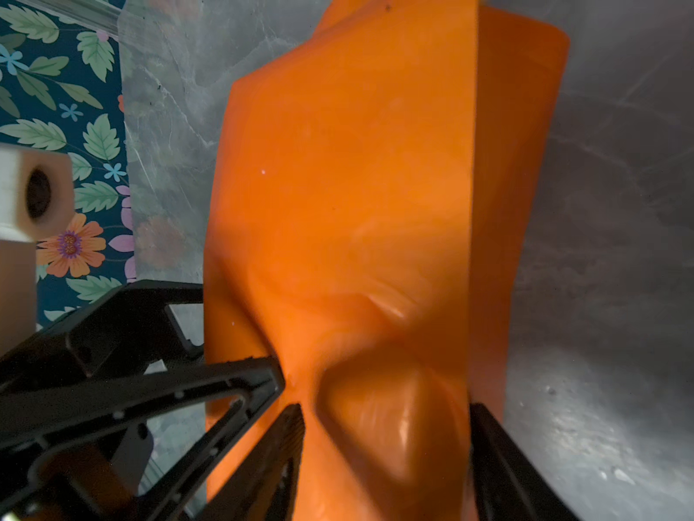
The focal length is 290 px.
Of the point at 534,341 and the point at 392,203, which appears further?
the point at 534,341

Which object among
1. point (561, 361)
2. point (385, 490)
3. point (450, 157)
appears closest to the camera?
point (450, 157)

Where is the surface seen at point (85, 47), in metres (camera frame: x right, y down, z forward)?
(-0.468, -0.361, 0.579)

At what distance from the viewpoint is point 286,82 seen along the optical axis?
98mm

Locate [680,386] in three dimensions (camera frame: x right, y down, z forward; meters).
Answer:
(0.111, 0.040, 0.085)

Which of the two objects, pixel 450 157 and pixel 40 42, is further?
pixel 40 42

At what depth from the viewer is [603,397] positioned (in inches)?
3.94

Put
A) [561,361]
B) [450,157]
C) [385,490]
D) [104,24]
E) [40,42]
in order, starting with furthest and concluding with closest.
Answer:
1. [104,24]
2. [40,42]
3. [561,361]
4. [385,490]
5. [450,157]

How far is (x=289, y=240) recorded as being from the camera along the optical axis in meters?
0.107

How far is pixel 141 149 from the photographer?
1.613 feet

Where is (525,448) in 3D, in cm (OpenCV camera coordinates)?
(7.9, 7.7, 12.1)

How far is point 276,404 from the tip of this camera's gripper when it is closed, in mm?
52

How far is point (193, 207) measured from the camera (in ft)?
1.195

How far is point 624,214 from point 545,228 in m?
0.025

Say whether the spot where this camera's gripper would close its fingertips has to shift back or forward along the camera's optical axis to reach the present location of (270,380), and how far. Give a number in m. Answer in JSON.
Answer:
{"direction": "forward", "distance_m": 0.027}

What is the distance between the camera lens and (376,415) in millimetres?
90

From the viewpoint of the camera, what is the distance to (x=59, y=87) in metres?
0.561

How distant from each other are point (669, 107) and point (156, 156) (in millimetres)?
528

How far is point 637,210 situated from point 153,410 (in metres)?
0.176

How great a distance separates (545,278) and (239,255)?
0.128m

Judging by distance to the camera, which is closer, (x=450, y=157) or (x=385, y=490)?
(x=450, y=157)

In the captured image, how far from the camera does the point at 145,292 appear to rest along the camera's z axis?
0.182 metres

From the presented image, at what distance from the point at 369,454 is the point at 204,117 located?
1.138 feet

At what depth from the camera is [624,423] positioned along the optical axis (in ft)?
0.316

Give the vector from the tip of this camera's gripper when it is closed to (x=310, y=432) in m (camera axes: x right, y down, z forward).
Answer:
(-0.023, 0.010, 0.014)

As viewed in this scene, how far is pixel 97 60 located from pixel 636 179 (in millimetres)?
815

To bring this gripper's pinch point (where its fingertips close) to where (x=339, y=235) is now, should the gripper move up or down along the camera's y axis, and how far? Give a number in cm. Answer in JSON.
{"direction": "up", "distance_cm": 5.5}
